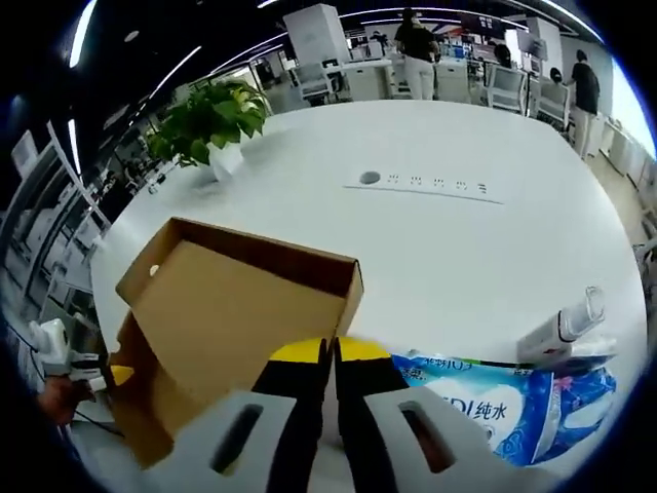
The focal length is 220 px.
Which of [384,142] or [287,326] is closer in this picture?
[287,326]

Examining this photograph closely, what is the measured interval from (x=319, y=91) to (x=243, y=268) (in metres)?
3.149

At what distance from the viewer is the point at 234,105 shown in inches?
16.97

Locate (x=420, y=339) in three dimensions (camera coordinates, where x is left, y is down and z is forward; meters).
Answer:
(-0.095, 0.101, 0.196)

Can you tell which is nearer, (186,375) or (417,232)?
(186,375)

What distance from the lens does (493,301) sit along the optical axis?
0.634 ft

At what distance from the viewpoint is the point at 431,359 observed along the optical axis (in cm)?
14.8

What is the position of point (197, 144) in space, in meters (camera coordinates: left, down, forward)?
(0.311, -0.233, 0.404)

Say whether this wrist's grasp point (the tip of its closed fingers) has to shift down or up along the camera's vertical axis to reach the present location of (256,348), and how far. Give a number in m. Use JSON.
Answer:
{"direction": "down", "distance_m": 0.024}

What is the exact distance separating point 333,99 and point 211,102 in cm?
300.3

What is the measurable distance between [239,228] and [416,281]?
0.325 metres

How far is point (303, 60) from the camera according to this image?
11.138ft

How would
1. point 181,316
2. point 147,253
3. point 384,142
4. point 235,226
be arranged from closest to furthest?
point 181,316, point 147,253, point 235,226, point 384,142

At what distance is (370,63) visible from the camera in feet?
7.017

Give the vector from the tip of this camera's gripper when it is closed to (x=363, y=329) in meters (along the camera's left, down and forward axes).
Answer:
(-0.026, 0.039, 0.094)

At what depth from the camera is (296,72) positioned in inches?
91.12

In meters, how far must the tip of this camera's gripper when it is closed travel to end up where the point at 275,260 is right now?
0.085

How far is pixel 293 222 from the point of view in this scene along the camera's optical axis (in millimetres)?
364

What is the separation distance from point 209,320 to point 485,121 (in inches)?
32.90

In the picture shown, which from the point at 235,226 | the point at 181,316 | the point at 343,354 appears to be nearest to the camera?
the point at 343,354

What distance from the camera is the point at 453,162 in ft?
1.215

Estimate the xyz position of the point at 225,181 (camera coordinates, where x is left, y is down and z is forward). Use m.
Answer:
(0.308, -0.183, 0.572)

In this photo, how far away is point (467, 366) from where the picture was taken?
0.132m

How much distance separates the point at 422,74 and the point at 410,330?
2.583 metres

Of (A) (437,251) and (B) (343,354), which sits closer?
(B) (343,354)

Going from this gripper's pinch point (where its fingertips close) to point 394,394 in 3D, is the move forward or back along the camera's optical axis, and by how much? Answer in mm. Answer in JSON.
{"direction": "back", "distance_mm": 70}

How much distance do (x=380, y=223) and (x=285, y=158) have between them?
0.365 m
